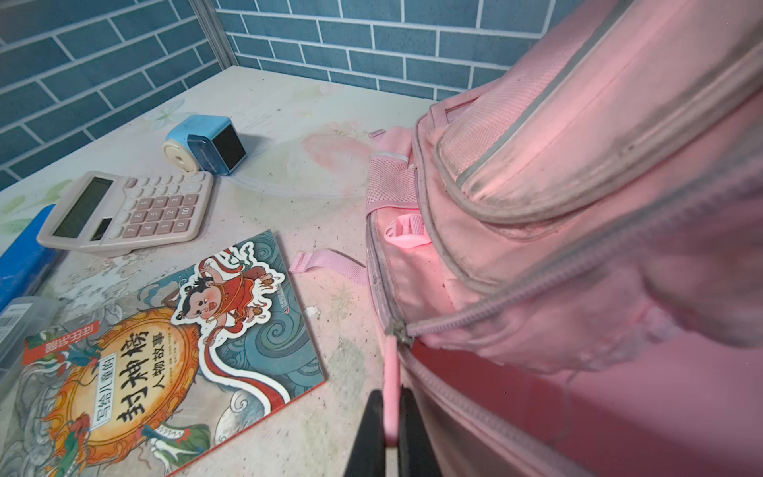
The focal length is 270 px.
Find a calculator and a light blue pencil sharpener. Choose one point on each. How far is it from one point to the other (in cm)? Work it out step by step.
Calculator: at (115, 214), depth ≈ 32.8 cm
Light blue pencil sharpener: at (202, 144), depth ≈ 35.8 cm
Offset across the image ≈ 12.5 cm
Depth offset = 35.8 − 32.8 = 3.0 cm
Distance = √(offset across the image² + depth offset²) = √(12.5² + 3.0²) = 12.9 cm
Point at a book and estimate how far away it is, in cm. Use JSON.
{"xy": [144, 381], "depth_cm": 22.7}
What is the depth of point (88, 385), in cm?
22.8
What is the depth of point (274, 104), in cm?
52.8
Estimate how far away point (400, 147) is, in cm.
23.9
